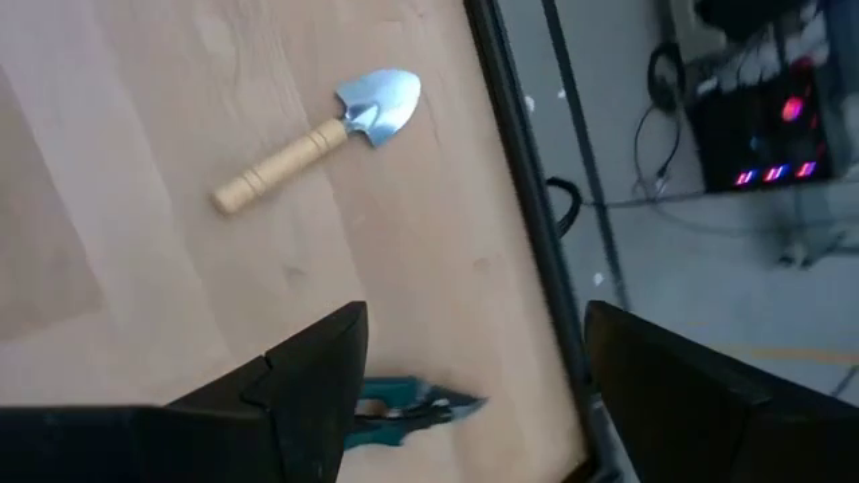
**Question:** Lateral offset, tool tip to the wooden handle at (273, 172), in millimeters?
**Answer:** About 112 mm to the left, I think.

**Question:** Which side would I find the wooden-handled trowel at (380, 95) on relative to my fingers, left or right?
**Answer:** Pretty sure it's left.

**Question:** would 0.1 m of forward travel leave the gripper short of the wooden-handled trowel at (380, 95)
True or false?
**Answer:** True.

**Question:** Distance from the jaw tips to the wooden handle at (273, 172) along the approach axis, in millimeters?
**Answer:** 178 mm ahead.

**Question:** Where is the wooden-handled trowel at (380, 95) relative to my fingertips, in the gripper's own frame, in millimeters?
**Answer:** Move the gripper 49 mm to the left, 48 mm up and 238 mm forward.

